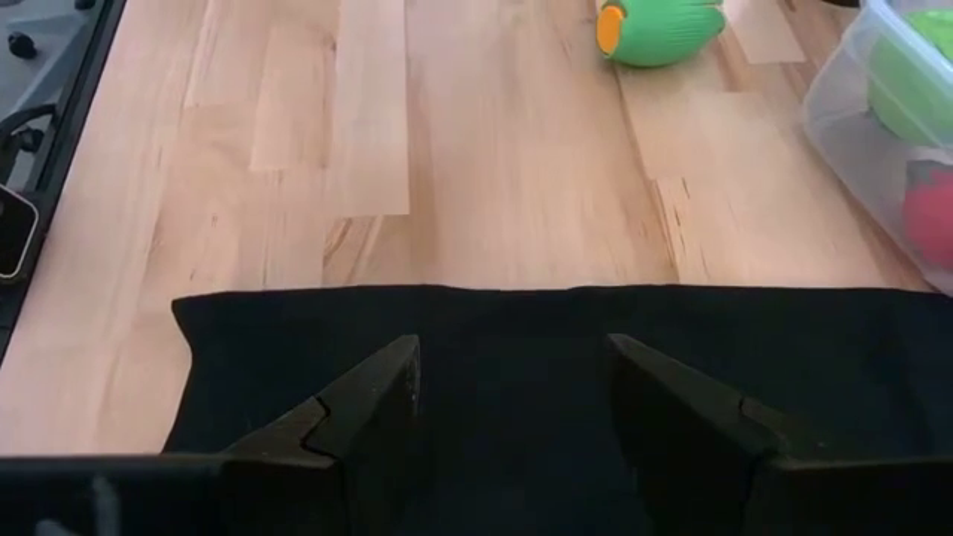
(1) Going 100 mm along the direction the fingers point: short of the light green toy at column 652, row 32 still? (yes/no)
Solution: Yes
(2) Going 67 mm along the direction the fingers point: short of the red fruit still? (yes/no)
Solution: Yes
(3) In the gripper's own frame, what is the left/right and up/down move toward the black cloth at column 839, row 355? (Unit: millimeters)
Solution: The gripper should go 165 mm right and 63 mm down.
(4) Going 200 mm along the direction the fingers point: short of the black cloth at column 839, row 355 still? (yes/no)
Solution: No
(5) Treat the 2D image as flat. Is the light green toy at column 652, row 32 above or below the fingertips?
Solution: In the 2D image, the light green toy at column 652, row 32 is above the fingertips.
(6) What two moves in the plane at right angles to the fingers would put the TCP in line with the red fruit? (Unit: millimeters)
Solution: Slide 215 mm right and 4 mm up.
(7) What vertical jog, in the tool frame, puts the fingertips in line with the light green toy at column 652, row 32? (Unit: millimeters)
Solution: Move 89 mm up.
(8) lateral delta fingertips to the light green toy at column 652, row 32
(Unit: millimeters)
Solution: It's 96 mm right.
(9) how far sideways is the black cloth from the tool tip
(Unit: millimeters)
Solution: Probably 165 mm right.
